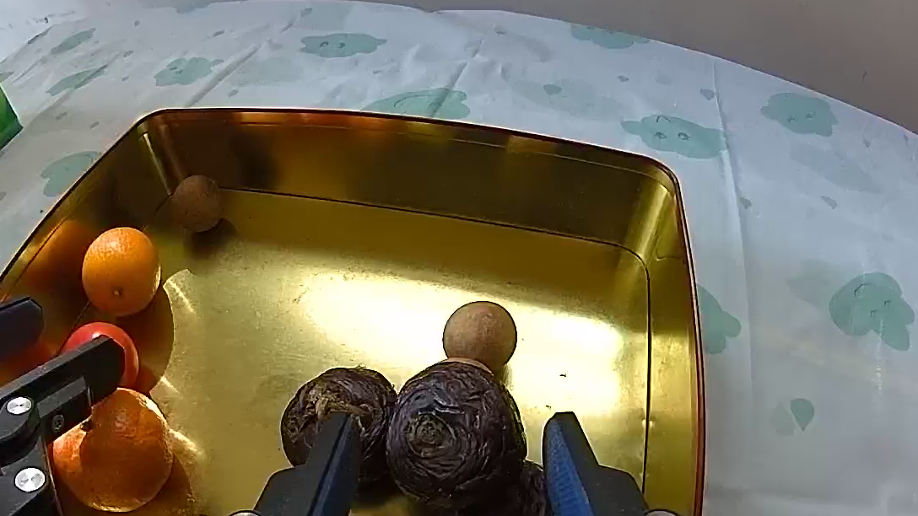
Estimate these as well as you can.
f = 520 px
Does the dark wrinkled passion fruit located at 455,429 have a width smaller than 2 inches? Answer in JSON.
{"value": true}
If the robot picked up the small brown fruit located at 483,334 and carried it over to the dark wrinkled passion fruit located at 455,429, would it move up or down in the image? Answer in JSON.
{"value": "down"}
